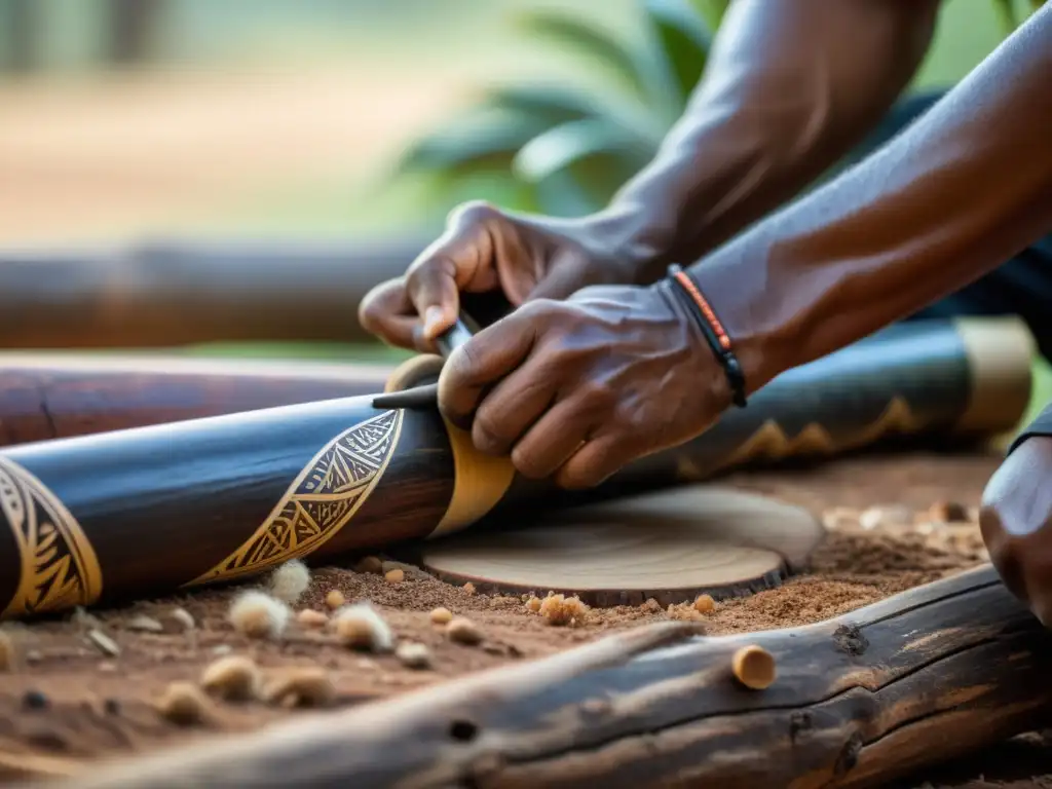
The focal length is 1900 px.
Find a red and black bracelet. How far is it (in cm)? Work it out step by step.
Location: (710, 330)
Edges: (673, 263), (745, 405)
Size in the image = √((745 − 673)² + (405 − 263)²) = 159 px
Actual size ≈ 6.3 cm
Depth = focal length × actual size / size in the image = 1900 × 6.3 / 159 = 75.3 cm
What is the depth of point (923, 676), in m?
0.67
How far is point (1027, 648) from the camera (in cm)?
70.8
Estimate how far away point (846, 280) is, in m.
0.76
